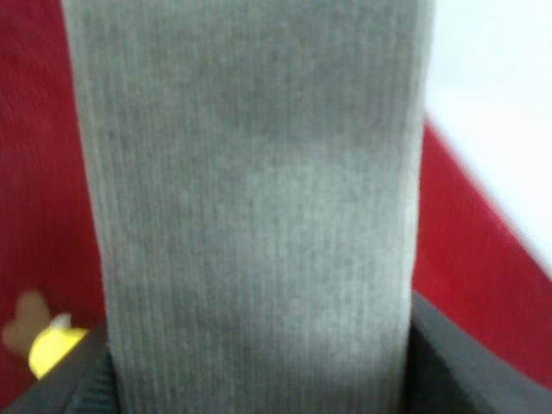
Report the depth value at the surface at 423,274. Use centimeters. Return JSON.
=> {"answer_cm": 34.2}
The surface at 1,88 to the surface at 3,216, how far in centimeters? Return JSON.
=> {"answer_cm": 8.2}
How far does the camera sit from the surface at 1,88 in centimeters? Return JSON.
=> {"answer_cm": 31.6}
